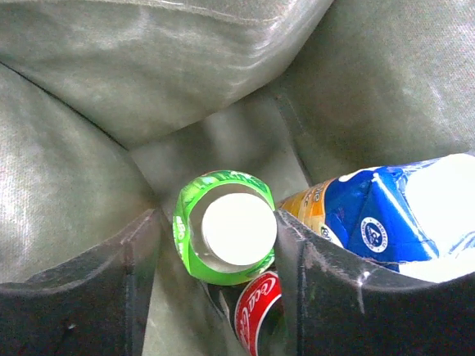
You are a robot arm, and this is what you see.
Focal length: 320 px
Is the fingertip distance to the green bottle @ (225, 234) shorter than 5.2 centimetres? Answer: yes
